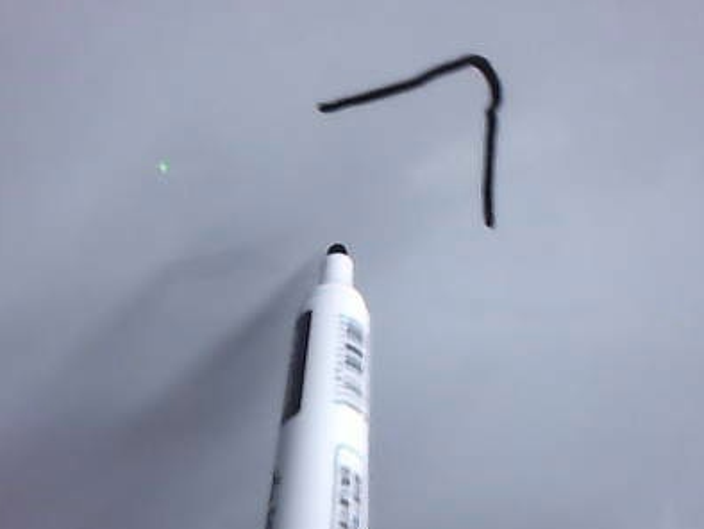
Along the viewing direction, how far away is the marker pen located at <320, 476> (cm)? 12.1 cm, roughly.
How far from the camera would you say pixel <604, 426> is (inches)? I'd estimate 8.1 in.
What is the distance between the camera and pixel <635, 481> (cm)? About 20.7 cm.
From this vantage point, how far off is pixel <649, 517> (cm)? Depth: 21.0 cm.
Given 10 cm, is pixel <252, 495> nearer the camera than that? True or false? false
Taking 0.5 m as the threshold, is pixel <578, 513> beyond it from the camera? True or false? false
